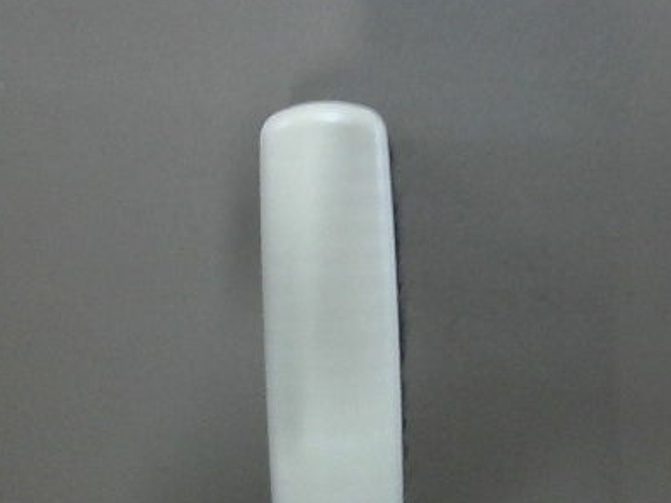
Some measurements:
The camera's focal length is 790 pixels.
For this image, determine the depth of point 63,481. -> 12 in
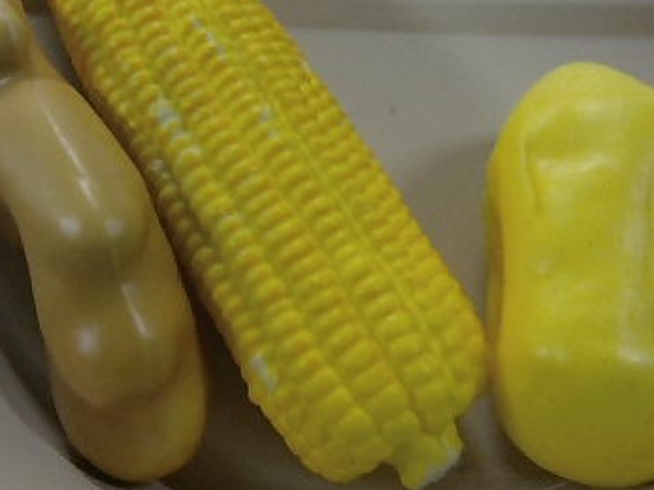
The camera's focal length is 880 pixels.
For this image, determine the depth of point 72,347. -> 6 in
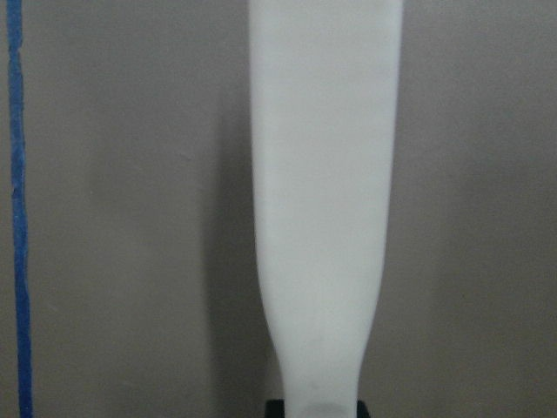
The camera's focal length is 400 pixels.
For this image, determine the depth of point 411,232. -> 10 in
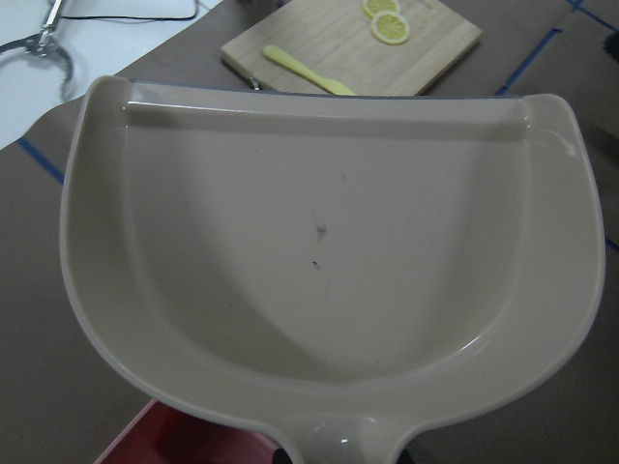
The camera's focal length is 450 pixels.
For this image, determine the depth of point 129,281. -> 8 in
